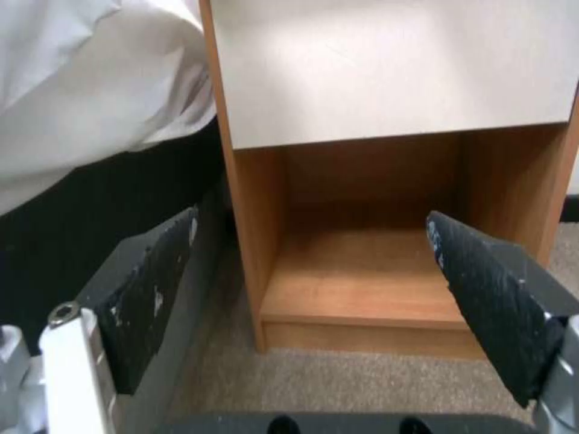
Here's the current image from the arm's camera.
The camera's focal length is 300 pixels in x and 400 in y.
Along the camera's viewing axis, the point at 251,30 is 0.336 meters out.
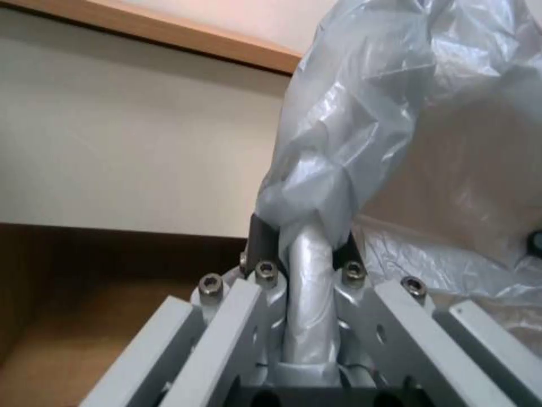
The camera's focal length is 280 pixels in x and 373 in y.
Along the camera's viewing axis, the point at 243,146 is 0.254 meters out.
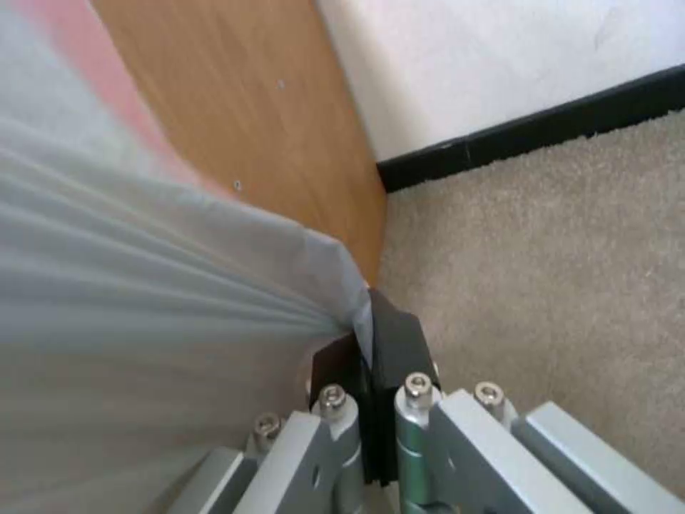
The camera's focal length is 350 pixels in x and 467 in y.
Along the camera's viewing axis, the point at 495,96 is 0.483 meters out.
